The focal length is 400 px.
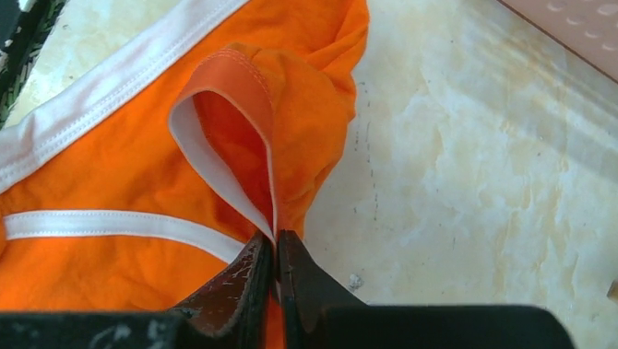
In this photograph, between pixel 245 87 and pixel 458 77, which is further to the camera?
pixel 458 77

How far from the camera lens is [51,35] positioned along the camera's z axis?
0.484ft

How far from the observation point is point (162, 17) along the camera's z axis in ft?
0.530

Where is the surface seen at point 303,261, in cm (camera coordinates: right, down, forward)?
(-0.2, 2.4, 11.0)

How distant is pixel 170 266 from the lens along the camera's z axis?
0.155m

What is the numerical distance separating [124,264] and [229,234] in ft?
0.137

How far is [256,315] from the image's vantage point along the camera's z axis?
0.268 ft

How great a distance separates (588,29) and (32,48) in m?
0.263

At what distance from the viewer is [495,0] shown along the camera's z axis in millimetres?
224

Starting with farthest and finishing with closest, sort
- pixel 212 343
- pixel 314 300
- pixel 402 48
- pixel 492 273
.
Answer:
pixel 492 273
pixel 402 48
pixel 314 300
pixel 212 343

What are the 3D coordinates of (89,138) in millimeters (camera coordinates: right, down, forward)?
(-85, -14, 150)

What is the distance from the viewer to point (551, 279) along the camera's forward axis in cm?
24.6

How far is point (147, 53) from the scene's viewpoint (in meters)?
0.159

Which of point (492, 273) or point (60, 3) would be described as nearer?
point (60, 3)

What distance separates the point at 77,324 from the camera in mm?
32

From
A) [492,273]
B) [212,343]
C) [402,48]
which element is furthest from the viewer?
[492,273]

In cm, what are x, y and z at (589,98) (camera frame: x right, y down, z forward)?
(17.2, -4.7, 25.3)

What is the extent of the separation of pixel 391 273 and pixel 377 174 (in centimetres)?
5.2

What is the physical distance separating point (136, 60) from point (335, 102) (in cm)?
8.2

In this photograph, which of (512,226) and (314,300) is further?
(512,226)

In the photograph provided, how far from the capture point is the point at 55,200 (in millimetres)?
141

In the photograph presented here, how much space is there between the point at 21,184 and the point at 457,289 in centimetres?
21.1

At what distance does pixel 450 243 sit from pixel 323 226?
7.6 cm
